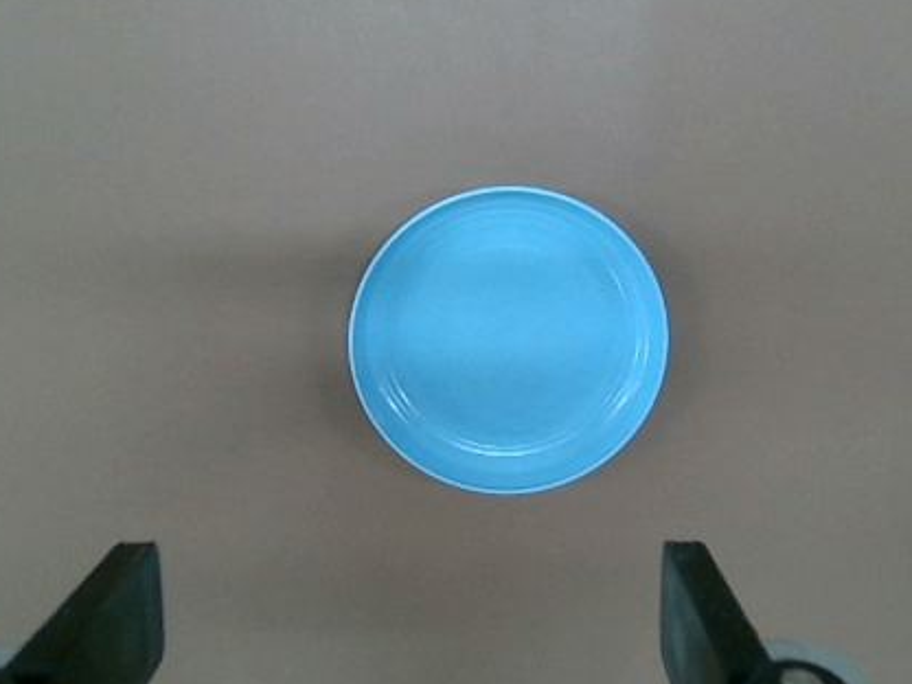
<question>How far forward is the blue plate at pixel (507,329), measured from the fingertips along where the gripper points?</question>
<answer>Estimated 0.373m.</answer>
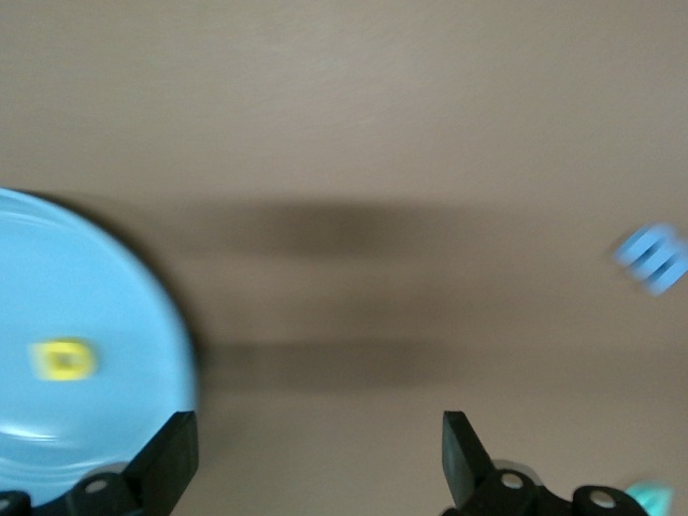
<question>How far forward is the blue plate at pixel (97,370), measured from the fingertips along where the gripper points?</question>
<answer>Estimated 0.071m.</answer>
